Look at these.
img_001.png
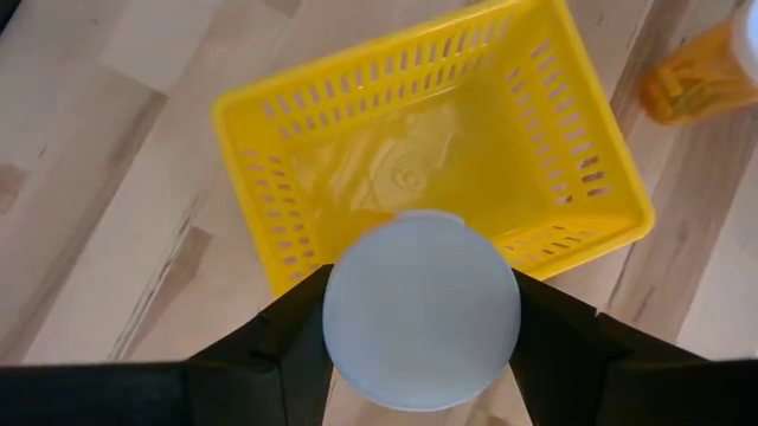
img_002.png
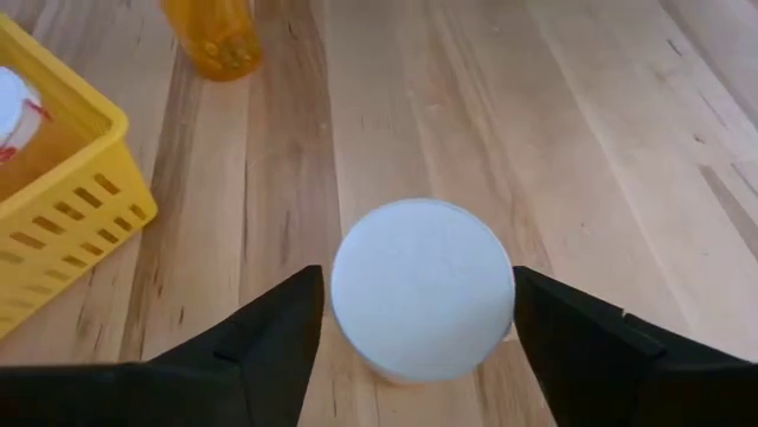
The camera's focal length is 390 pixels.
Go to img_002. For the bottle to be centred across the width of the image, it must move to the right.
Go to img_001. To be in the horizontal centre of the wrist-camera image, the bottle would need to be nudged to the left.
